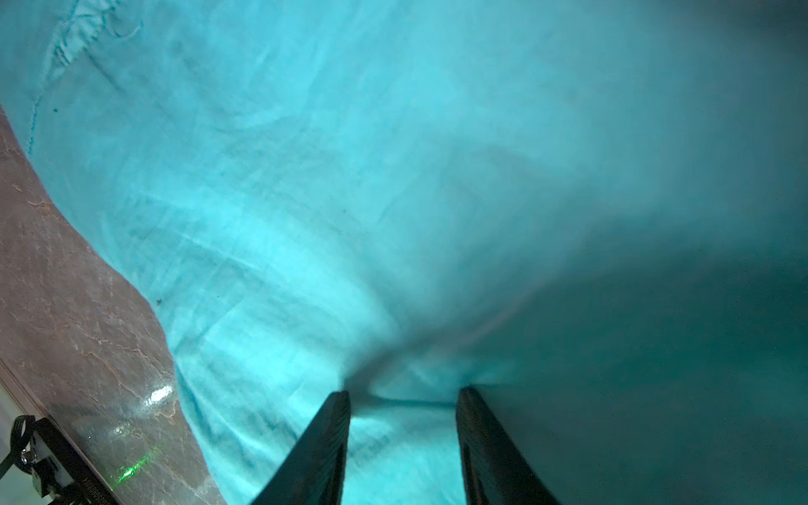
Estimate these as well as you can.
Q1. How far must the end effector travel sideways and vertically to aim directly at the teal cloth at 306,174 (cm)? Leave out the unit. Count right and down as positive.
A1. -3.2, -6.7

